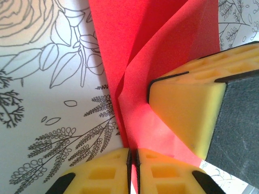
(1) How far in front of the end effector tip, along its axis, is the red paper at column 162, row 60? Answer in a sentence.
Solution: Looking down the gripper's axis, the fingertips are behind the red paper at column 162, row 60 by 2.0 cm.
(2) On which side, left or right, of the fingers is the red paper at column 162, row 60? Answer in a sentence.
Solution: Relative to my fingers, the red paper at column 162, row 60 is on my right.
(3) In the gripper's own frame, where vertically is the red paper at column 162, row 60 compared with the gripper's line of pointing? Answer in a sentence.
Solution: Relative to where the jaws point in the wrist view, the red paper at column 162, row 60 is 5.2 cm up.
